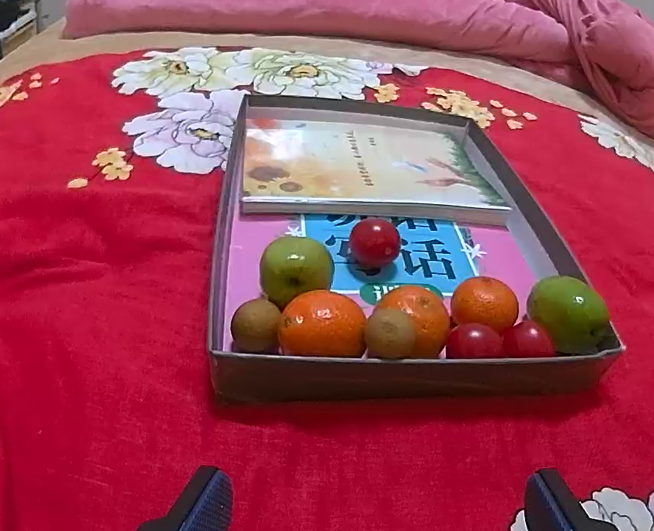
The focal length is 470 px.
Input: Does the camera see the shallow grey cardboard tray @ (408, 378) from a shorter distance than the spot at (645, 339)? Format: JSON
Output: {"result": true}
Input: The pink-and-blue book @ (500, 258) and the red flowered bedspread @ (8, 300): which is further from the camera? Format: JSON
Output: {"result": "pink-and-blue book"}
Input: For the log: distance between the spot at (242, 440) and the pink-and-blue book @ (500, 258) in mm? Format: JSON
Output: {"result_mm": 221}
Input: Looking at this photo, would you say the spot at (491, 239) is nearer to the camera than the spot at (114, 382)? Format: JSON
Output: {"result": false}
